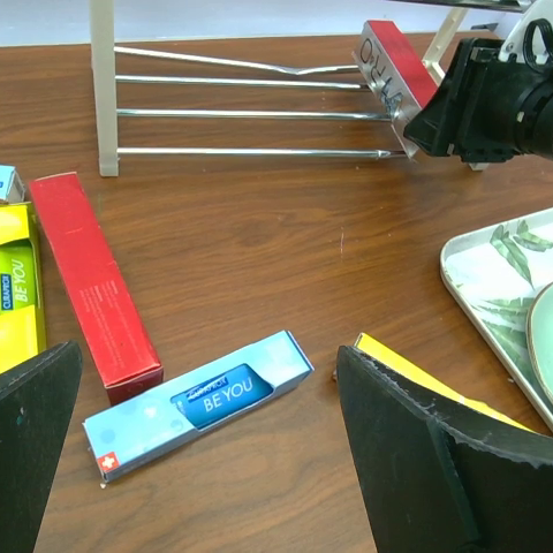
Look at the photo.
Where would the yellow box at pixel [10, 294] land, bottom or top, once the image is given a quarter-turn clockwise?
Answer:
top
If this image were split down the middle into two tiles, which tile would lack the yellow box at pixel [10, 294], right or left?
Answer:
right
